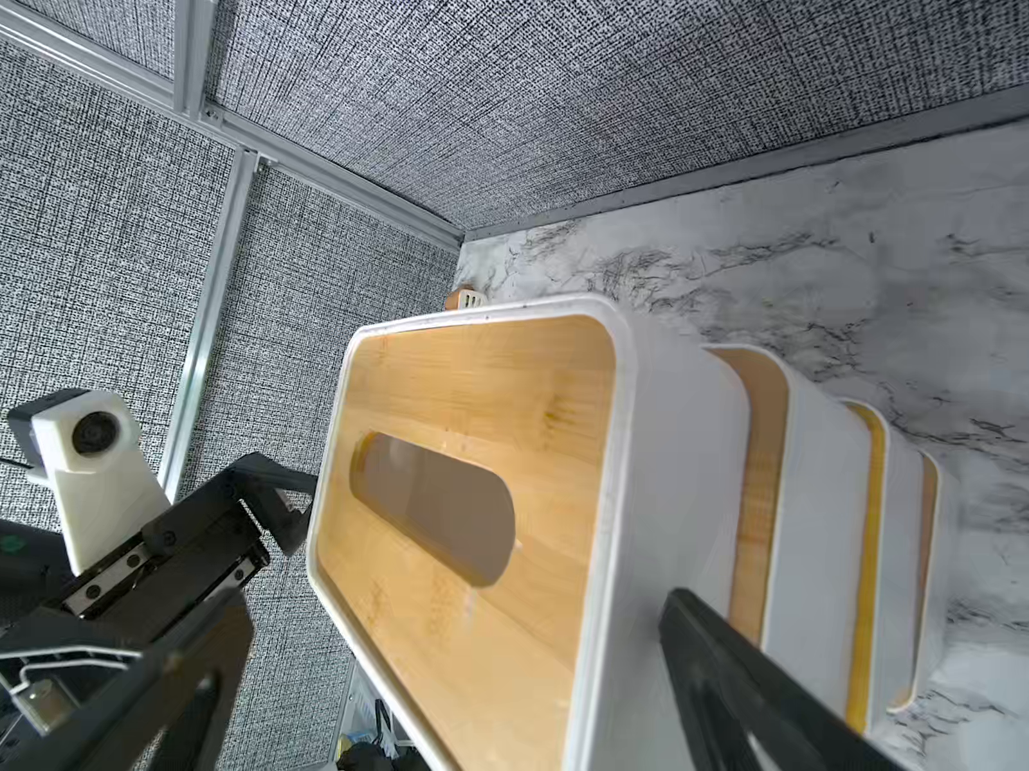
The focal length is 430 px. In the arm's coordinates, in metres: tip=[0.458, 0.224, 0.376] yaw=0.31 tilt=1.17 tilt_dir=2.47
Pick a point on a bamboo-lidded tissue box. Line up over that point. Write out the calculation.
Bamboo-lidded tissue box: at (530, 488)
Where the gripper would land: (525, 616)
Offset right in the image ≈ 0.005 m
Offset up in the image ≈ 0.028 m
Image right, in the arm's axes = (cos(yaw), sin(yaw)) = (cos(0.31), sin(0.31)) = (0.952, 0.305)
Image up, in the arm's axes = (-sin(yaw), cos(yaw)) = (-0.305, 0.952)
Move = offset right · image right + offset up · image up = 0.005 · (0.952, 0.305) + 0.028 · (-0.305, 0.952) = (-0.004, 0.028) m
Target = tip + move = (0.458, 0.224) + (-0.004, 0.028) = (0.454, 0.252) m
Length of the move = √((-0.004)² + 0.028²) = 0.028 m
Already lined up (within 0.02 m)? 0.028 ≥ 0.02, so no
